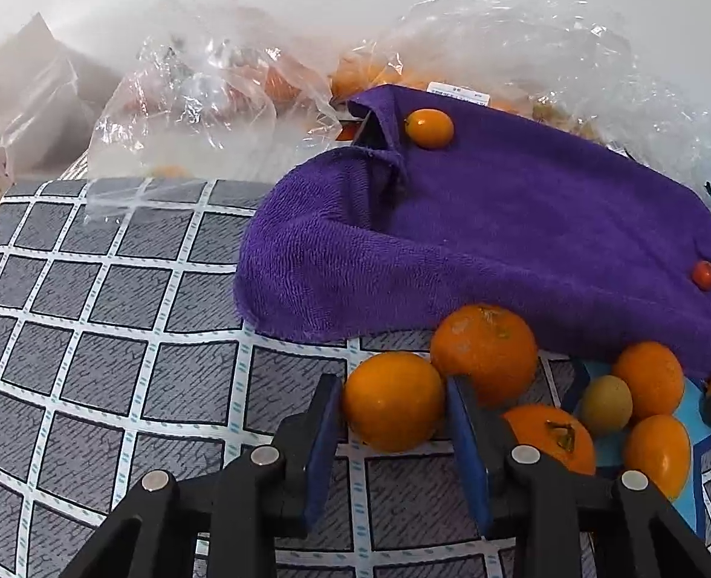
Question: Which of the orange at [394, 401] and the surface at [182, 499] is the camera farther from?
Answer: The orange at [394, 401]

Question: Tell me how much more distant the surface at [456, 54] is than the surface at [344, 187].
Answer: 14.6 centimetres

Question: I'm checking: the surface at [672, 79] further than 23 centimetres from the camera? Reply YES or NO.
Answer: YES

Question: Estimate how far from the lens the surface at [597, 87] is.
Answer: 30.1 centimetres

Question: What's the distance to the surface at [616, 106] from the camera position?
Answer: 29.7 centimetres

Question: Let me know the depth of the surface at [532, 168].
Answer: 26.8 centimetres

